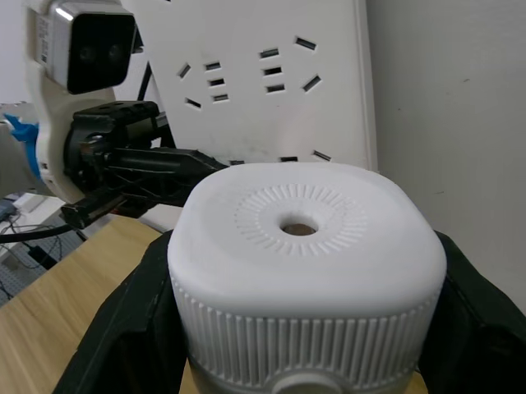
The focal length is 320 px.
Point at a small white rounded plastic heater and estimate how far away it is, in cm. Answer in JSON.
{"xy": [307, 267], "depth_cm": 6.0}
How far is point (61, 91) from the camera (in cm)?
16.5
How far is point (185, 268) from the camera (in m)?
0.060
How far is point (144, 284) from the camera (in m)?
0.067
